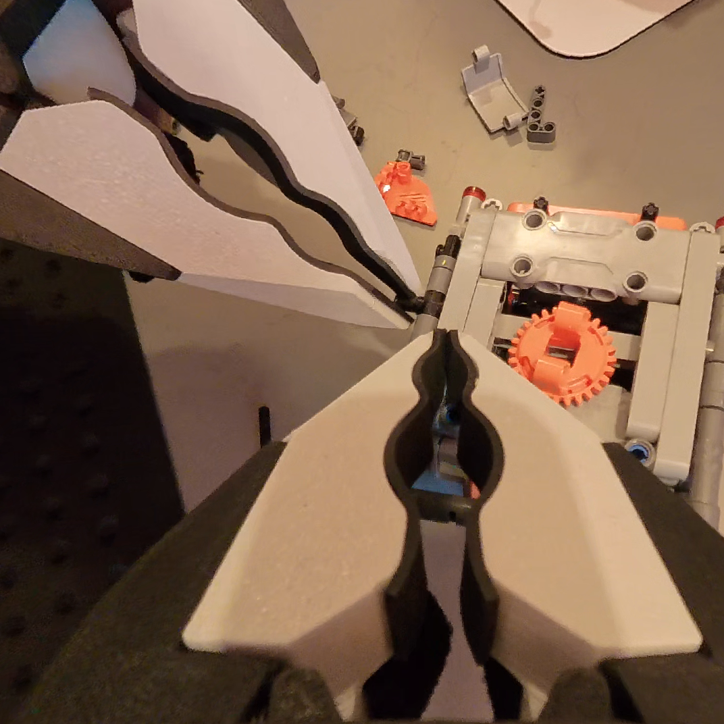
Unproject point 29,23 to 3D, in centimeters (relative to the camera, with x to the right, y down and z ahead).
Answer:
(-6.8, -7.2, 13.5)

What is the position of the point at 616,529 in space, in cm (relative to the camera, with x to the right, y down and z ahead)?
(3.7, 2.4, 7.2)

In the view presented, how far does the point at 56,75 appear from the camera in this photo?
147mm

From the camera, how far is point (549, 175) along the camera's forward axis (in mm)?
283

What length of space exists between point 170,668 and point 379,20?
387 millimetres

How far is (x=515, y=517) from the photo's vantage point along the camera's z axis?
0.249ft

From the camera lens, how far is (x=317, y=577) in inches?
2.81

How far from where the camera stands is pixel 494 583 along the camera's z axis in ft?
0.221

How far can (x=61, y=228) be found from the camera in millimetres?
136

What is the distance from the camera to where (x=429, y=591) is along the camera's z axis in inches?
8.90

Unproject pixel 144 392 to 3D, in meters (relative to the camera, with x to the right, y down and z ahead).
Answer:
(-0.105, 0.018, 0.298)

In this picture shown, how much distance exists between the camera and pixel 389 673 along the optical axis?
0.717 feet

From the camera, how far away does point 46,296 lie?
0.322m
